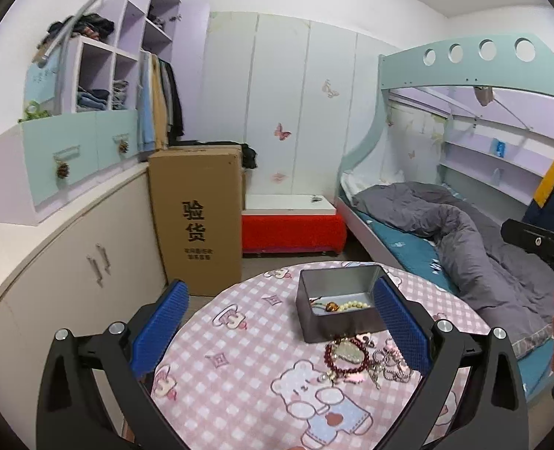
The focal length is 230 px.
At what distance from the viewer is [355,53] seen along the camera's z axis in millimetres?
1349

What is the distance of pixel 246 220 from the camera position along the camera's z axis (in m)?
1.476

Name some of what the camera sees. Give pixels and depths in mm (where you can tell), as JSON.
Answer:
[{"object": "tall cardboard box", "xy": [199, 216], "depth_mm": 1066}, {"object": "red bench", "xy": [293, 231], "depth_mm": 1567}, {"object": "grey metal tin", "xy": [332, 320], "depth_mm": 273}, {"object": "dark red bead bracelet", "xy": [345, 360]}, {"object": "cream bead bracelet", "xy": [352, 305]}]

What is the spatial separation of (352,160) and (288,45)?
1.046 m

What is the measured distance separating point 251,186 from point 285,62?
3.274ft

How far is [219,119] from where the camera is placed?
1.499 m

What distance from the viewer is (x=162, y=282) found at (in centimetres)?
116.8

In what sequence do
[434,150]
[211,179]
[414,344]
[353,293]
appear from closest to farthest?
[414,344] < [353,293] < [211,179] < [434,150]

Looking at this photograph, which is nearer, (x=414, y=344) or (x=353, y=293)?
(x=414, y=344)

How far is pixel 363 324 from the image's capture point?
0.949 feet

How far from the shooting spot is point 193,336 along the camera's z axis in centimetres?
28.9

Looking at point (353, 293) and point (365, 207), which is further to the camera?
point (365, 207)

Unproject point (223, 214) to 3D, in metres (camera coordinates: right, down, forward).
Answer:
(-0.259, -0.050, 1.085)

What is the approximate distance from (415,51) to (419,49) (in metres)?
0.042

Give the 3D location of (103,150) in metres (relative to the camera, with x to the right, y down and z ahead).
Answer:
(-0.700, -0.287, 0.686)

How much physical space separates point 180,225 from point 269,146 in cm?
92.8

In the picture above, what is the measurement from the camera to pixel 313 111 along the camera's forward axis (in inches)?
61.19

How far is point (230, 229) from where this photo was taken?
1.132m
